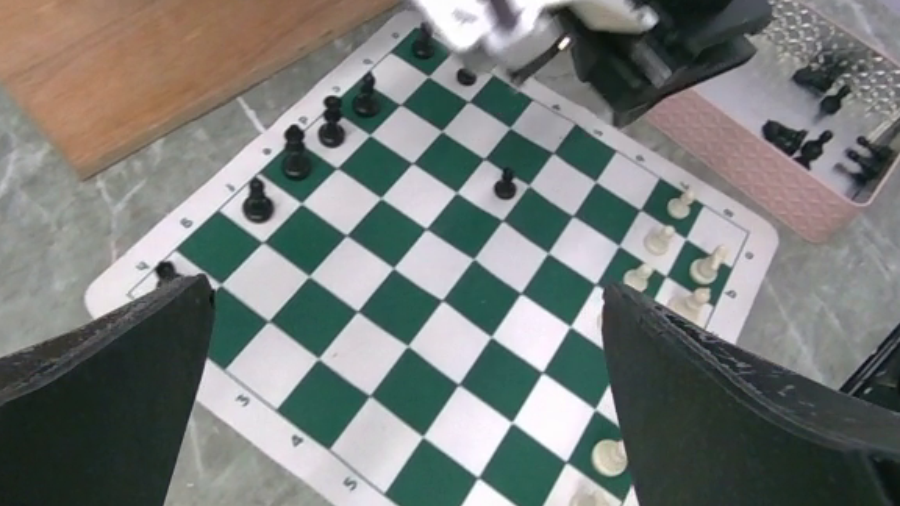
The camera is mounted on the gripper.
> After a horizontal flip of this frame, like a selfie preview, where would the black chessmen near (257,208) appear: left or right?
Right.
> If you push the black chessmen toward the centre of the photo, on which side of it are you, right or left?
Left.
